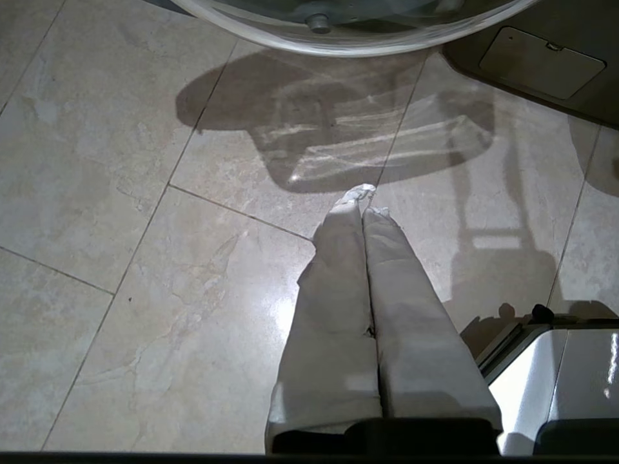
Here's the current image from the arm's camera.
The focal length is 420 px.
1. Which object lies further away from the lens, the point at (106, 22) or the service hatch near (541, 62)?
The farther one is the point at (106, 22).
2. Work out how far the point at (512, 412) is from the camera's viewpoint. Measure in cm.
42cm.
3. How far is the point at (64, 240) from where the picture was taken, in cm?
72cm, roughly.
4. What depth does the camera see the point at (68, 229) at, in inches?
Its depth is about 28in.
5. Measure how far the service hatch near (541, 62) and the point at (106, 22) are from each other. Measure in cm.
Best guess: 77cm.
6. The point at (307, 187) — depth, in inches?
Roughly 29in.
